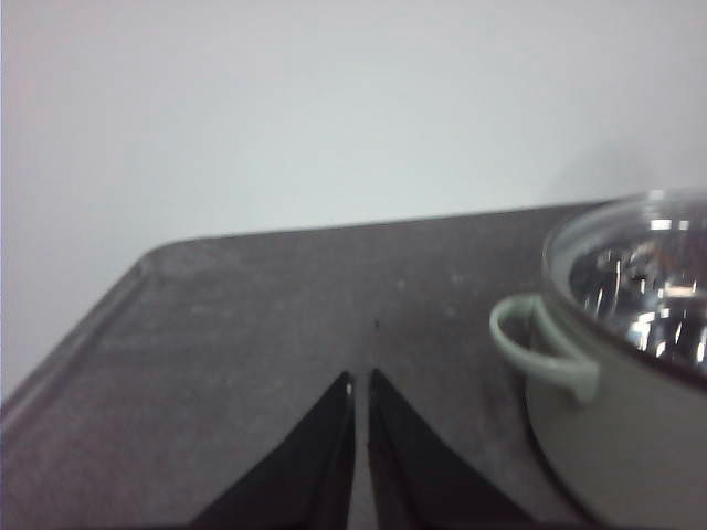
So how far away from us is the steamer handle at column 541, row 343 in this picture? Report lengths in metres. 0.291 m
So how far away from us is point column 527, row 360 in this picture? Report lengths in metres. 0.257 m
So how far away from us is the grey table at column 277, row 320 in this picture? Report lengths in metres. 0.556 m
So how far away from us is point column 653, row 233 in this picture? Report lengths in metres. 0.373 m
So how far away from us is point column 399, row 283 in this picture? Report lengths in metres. 0.605 m
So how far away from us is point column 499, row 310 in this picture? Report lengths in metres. 0.299 m
